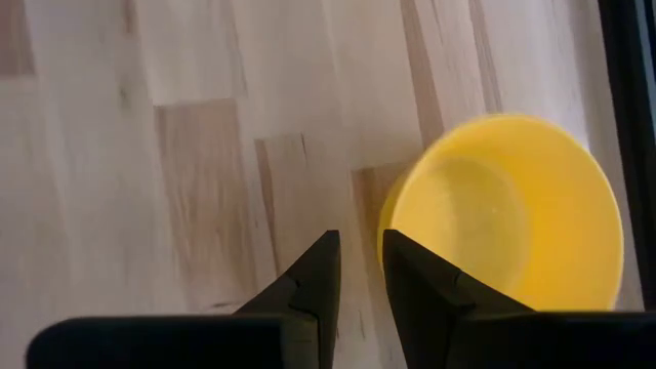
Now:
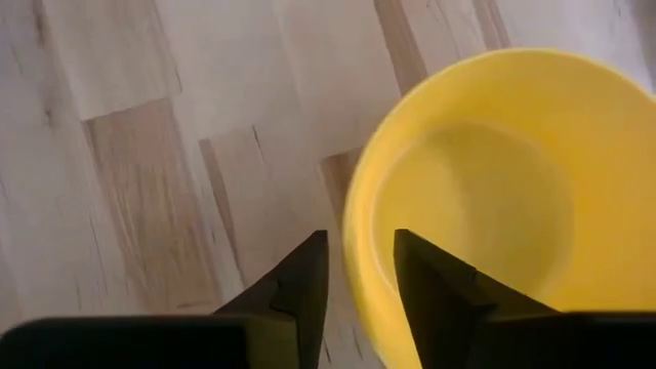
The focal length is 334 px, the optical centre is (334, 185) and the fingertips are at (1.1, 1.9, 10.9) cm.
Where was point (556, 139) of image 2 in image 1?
[527, 181]
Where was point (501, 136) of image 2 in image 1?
[489, 173]
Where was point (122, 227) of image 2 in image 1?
[176, 206]
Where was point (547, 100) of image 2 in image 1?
[529, 153]
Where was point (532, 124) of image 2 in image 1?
[513, 168]
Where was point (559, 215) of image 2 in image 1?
[521, 238]
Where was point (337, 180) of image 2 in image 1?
[363, 190]
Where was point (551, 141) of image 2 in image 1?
[524, 182]
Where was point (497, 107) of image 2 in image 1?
[493, 151]
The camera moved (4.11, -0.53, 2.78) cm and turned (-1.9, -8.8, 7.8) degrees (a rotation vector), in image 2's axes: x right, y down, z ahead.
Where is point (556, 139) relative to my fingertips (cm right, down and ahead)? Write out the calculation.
Same point in image 1: (527, 181)
Lens distortion: small
Without the rotation = (527, 181) rotated by (1.9, 8.8, -7.8) degrees = (600, 136)
Disparity in x = 600 - 556 = 44 px
Pixels from centre = 600 - 334 = 266 px
Depth = (focal length * move right - pixels from centre * move ahead) / disparity = (334 * 4.11 - 266 * 2.78) / 44 = (1372.74 - 739.48) / 44 = 633.26 / 44 = 14.4 cm
Right of the camera = (x - centre x) * depth / focal length = (556 - 334) * 14.4 / 334 = 9.6 cm
Down from the camera = (y - centre y) * depth / focal length = (139 - 185) * 14.4 / 334 = -2.0 cm
Offset = (right, down, depth) - fingertips = (9.6, -2.0, 14.4) - (1.1, 1.9, 10.9) = (8.5, -3.9, 3.5) cm
Would the fingertips close on that exact spot? no
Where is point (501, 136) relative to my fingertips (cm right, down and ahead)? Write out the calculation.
Same point in image 1: (489, 173)
Lens distortion: small
Without the rotation = (489, 173) rotated by (1.9, 8.8, -7.8) degrees = (553, 134)
Disparity in x = 553 - 501 = 52 px
Pixels from centre = 553 - 334 = 219 px
Depth = (focal length * move right - pixels from centre * move ahead) / disparity = (334 * 4.11 - 219 * 2.78) / 52 = (1372.74 - 608.82) / 52 = 763.92 / 52 = 14.7 cm
Right of the camera = (x - centre x) * depth / focal length = (501 - 334) * 14.7 / 334 = 7.4 cm
Down from the camera = (y - centre y) * depth / focal length = (136 - 185) * 14.7 / 334 = -2.2 cm
Offset = (right, down, depth) - fingertips = (7.4, -2.2, 14.7) - (1.1, 1.9, 10.9) = (6.3, -4.1, 3.8) cm
Would the fingertips close on that exact spot? no
